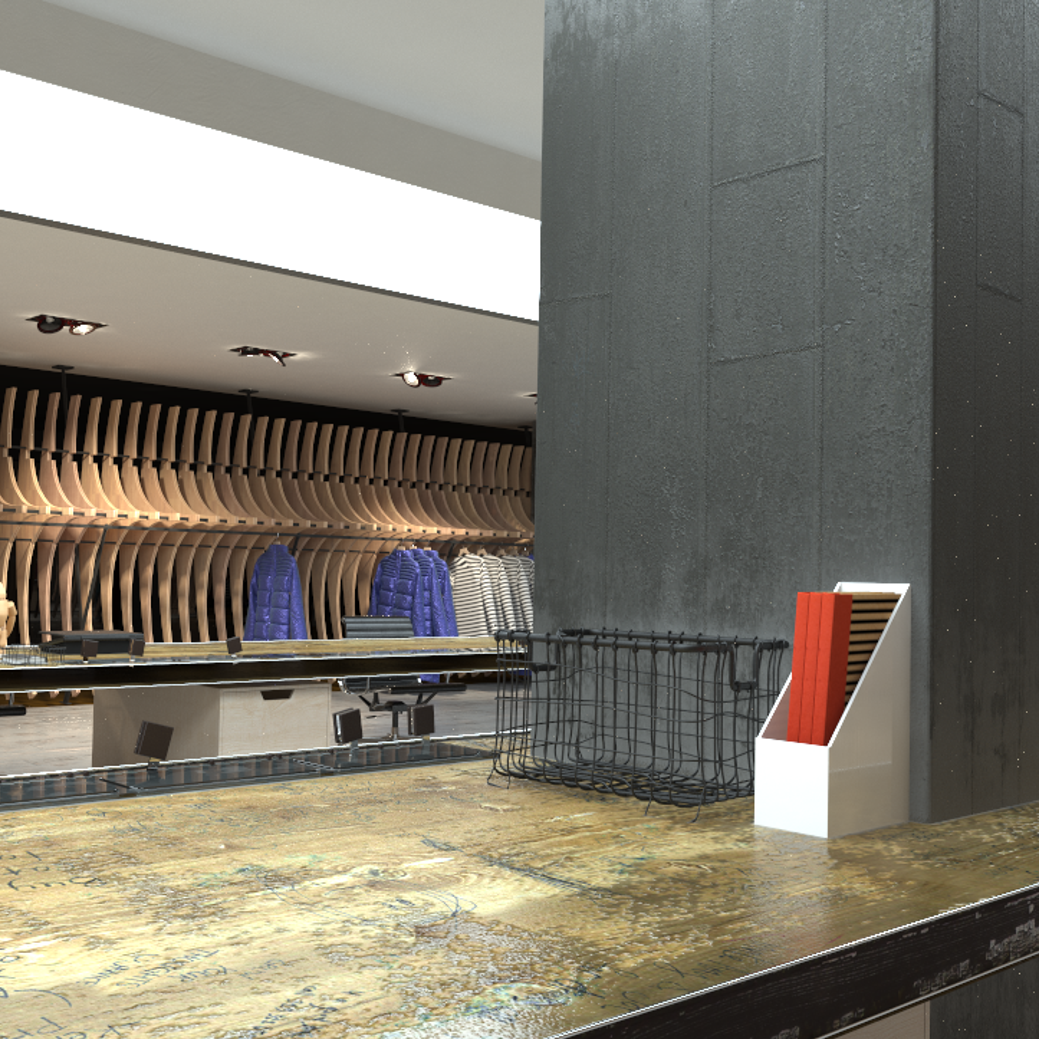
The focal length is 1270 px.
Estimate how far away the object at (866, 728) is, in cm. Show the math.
Edge pixels: (841, 581), (838, 837)
Actual size ≈ 40.9 cm
Size in the image = √((841 - 838)² + (837 - 581)²) = 256 px
Distance = focal length · actual size / size in the image = 1270 · 40.9 / 256 = 202.9 cm
